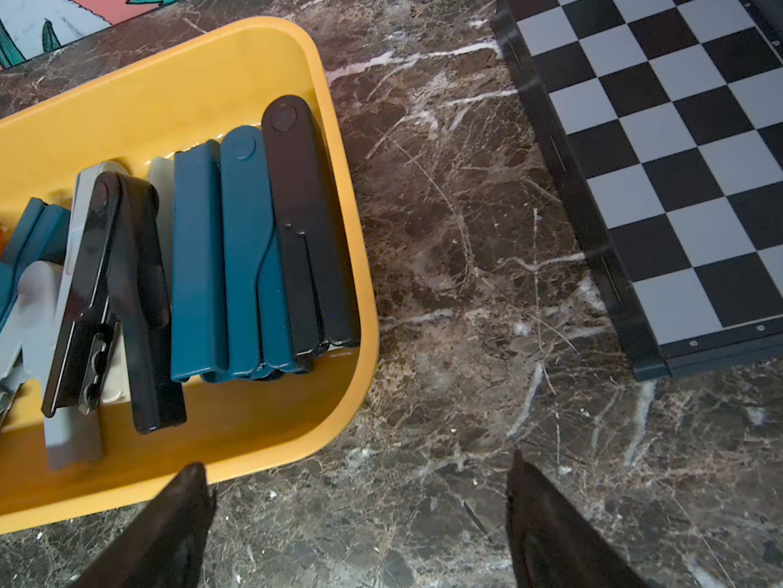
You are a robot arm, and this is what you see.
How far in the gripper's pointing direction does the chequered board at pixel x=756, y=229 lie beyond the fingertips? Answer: 4.3 in
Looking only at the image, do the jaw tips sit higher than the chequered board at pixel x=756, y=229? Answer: no
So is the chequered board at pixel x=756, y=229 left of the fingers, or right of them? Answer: right
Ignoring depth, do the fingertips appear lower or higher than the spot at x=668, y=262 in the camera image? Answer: lower
